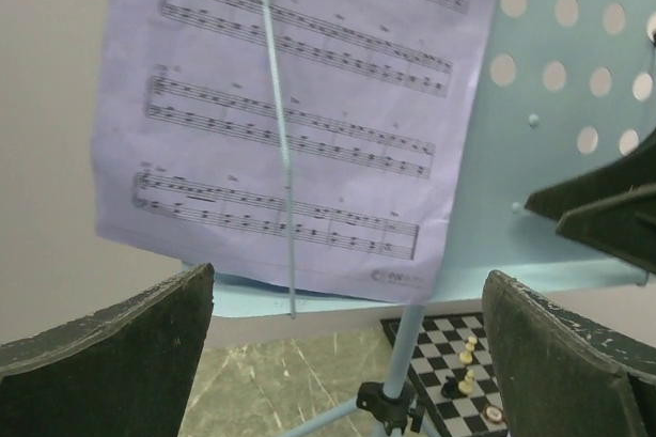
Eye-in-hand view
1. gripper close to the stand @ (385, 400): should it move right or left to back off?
Left.
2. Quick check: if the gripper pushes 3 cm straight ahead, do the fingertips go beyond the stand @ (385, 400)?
No.
